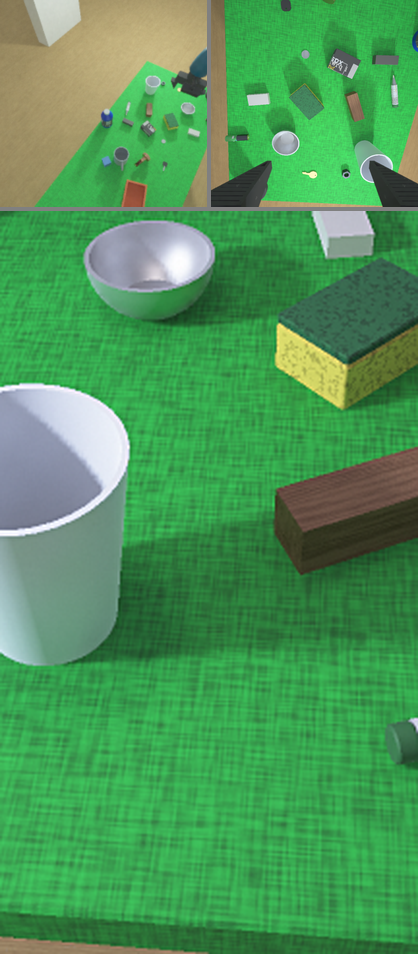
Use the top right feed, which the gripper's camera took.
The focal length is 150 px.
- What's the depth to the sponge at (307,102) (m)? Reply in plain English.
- The z-distance from the camera to the sponge at (307,102) is 0.403 metres.
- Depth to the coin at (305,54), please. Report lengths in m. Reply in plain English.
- The range from the camera to the coin at (305,54) is 0.406 metres.
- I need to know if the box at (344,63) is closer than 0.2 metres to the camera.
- No.
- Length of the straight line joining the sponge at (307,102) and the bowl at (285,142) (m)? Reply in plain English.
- Between the sponge at (307,102) and the bowl at (285,142), the distance is 0.161 metres.
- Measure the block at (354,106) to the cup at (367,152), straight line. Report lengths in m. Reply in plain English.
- Between the block at (354,106) and the cup at (367,152), the distance is 0.133 metres.
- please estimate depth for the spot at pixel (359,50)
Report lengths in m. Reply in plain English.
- The distance from the camera to the spot at pixel (359,50) is 0.409 metres.
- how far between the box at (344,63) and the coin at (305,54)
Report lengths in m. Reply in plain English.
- From the box at (344,63) to the coin at (305,54) it is 0.109 metres.
